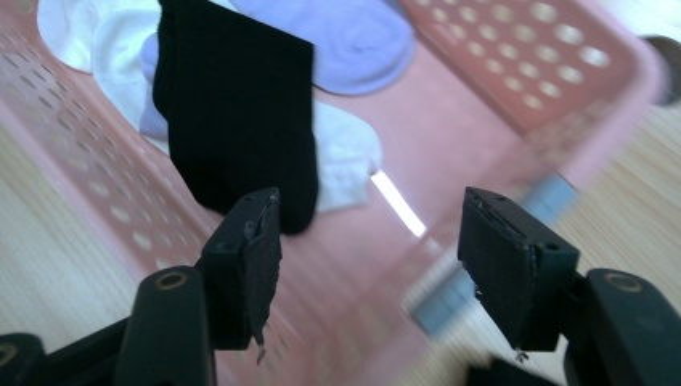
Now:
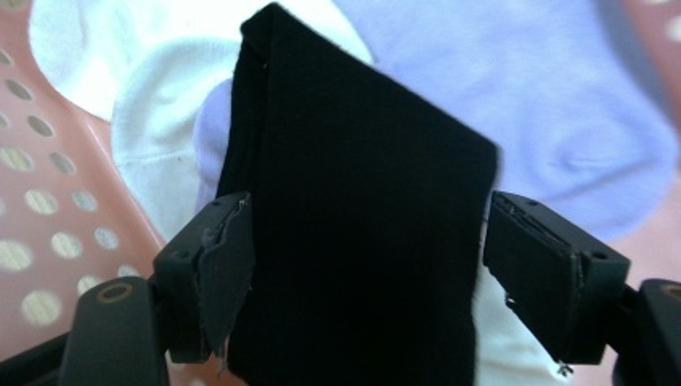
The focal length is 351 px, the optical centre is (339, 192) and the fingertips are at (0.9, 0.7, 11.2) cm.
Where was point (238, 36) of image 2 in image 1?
[159, 8]
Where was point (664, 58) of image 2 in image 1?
out of view
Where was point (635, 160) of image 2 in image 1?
[388, 38]
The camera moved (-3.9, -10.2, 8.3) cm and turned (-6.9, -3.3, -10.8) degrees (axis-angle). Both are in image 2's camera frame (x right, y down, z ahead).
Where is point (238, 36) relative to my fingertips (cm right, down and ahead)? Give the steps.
Match in image 1: (159, 8)
Lens distortion: small
Corrected for the turn = (159, 8) rotated by (6.9, 3.3, 10.8) degrees = (214, -75)
Disparity in y = -75 - 36 = -111 px
Pixels from centre = -75 - 192 = -267 px
Depth = (focal length * move down - pixels from centre * move ahead) / disparity = (351 * (-10.2) - (-267) * 8.3) / (-111) = (-3580.2 - (-2216.1)) / (-111) = -1364.1 / (-111) = 12.3 cm
Right of the camera = (x - centre x) * depth / focal length = (238 - 339) * 12.3 / 351 = -3.5 cm
Down from the camera = (y - centre y) * depth / focal length = (36 - 192) * 12.3 / 351 = -5.5 cm
Offset = (right, down, depth) - fingertips = (-3.5, -5.5, 12.3) - (0.9, 0.7, 11.2) = (-4.4, -6.2, 1.1) cm
Between the fingers? no
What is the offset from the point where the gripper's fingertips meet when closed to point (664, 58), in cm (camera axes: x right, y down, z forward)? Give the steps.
Match in image 1: out of view, so can't triangulate
Estimated depth ~ 12.0 cm
Right of the camera = (x - centre x) * depth / focal length = (664 - 339) * 12.0 / 351 = 11.1 cm
Down from the camera = (y - centre y) * depth / focal length = (58 - 192) * 12.0 / 351 = -4.6 cm
Offset = (right, down, depth) - fingertips = (11.1, -4.6, 12.0) - (0.9, 0.7, 11.2) = (10.2, -5.3, 0.8) cm
Between the fingers? no
